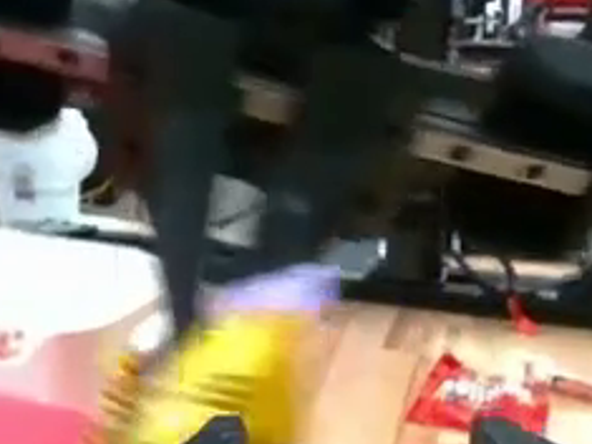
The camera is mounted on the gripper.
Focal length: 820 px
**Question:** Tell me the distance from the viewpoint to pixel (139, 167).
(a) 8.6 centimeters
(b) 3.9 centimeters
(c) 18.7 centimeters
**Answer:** c

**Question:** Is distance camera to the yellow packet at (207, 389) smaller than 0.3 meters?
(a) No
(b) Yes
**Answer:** b

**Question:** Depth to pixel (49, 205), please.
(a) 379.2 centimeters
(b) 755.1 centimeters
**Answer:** a

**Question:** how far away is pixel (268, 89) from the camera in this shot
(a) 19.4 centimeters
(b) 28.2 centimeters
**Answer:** a

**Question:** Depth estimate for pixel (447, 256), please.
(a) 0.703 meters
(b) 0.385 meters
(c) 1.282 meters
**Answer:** a

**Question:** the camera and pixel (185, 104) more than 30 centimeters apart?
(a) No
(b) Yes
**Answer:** a

